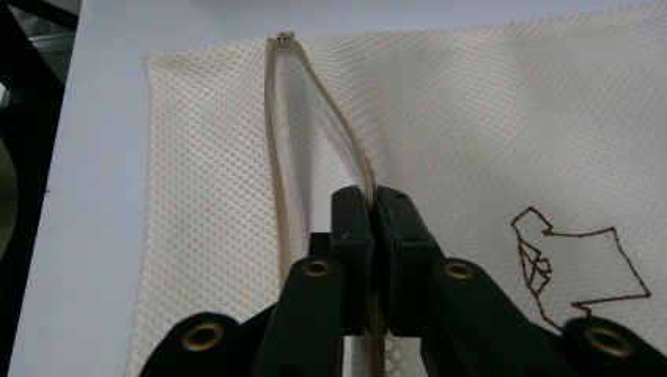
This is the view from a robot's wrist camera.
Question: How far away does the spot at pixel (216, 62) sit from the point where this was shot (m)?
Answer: It's about 0.203 metres away.

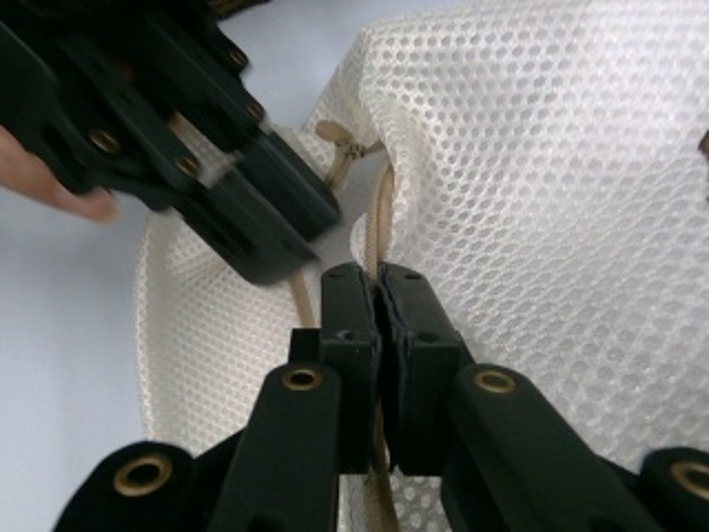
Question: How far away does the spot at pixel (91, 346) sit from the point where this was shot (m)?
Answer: It's about 0.211 metres away.

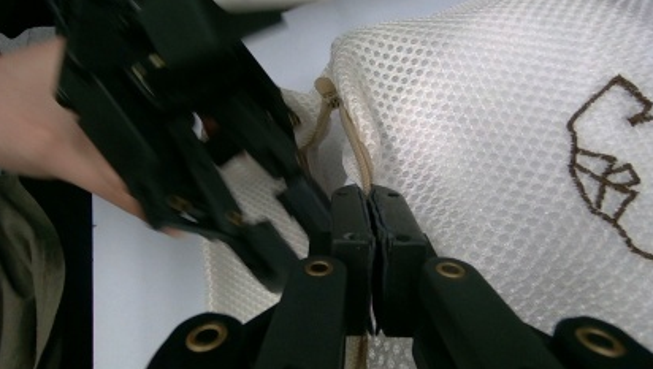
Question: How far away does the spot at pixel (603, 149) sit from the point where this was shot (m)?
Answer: It's about 0.169 metres away.

